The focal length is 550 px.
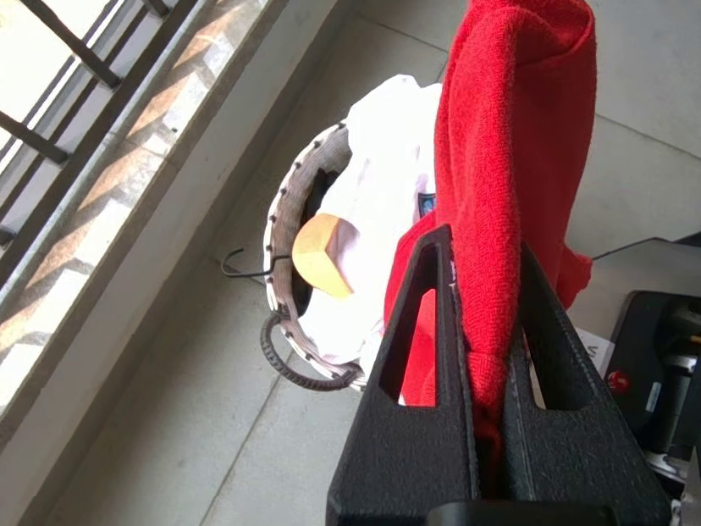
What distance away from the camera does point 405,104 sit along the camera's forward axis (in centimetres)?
72.2

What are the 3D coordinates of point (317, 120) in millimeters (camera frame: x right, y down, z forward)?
(-63, -292, 1146)

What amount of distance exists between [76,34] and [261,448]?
2.291 feet

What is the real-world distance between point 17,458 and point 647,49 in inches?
52.81

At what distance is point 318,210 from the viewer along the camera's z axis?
2.409 feet

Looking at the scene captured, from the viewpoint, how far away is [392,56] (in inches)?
45.74

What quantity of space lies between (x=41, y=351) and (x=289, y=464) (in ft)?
1.425

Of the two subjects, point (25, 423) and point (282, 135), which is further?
point (282, 135)

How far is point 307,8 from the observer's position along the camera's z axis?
3.378ft

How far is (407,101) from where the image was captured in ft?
2.369

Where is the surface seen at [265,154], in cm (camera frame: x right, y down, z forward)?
(-16.6, -21.7, 113.2)

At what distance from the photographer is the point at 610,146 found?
105.1 centimetres

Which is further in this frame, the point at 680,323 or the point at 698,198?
the point at 698,198

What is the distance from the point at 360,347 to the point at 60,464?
24.14 inches

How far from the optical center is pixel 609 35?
1.108 m

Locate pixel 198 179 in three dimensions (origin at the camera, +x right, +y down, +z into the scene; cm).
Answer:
(-24.9, -13.9, 95.3)

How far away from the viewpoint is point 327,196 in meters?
0.735

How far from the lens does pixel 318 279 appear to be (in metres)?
0.712

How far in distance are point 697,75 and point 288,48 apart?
32.41 inches

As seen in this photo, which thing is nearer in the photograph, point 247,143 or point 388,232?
point 388,232

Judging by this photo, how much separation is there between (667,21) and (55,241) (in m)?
1.213
